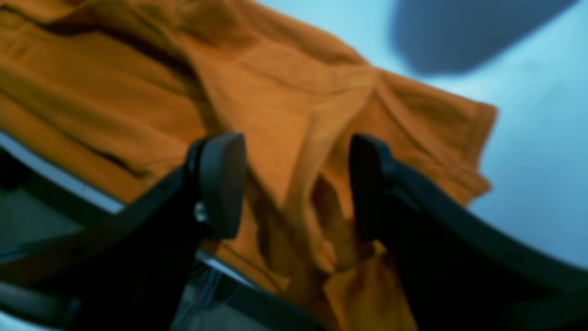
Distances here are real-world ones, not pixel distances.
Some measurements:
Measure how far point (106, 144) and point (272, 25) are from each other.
Around 129 mm
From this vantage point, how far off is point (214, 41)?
Around 150 mm
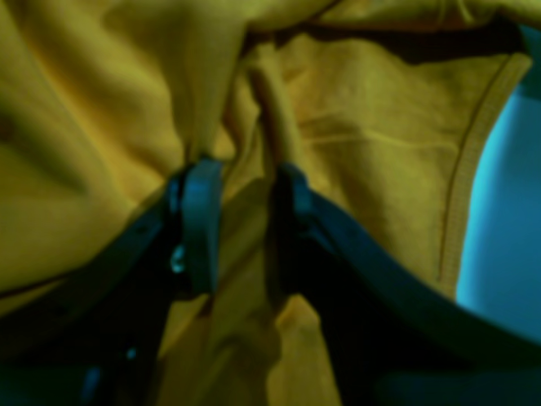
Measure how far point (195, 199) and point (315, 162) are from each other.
Around 52 mm
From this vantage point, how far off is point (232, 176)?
Around 106 mm
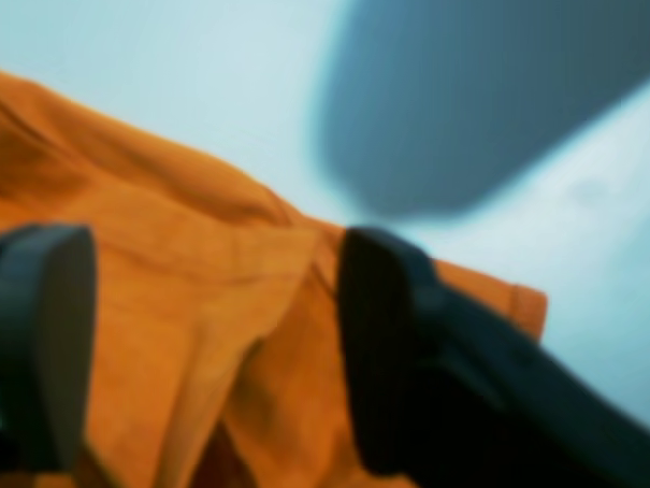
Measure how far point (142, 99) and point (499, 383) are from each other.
Around 182 mm
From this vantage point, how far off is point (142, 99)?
Around 216 mm
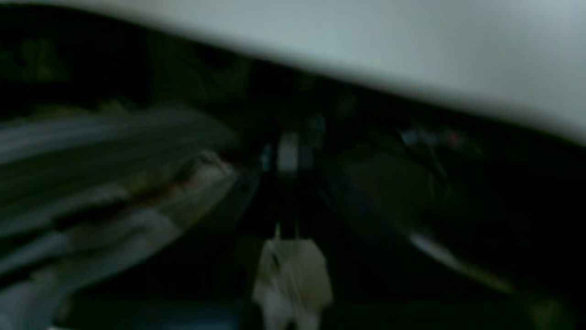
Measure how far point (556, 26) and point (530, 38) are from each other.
Around 6 mm
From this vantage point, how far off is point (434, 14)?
Around 80 mm
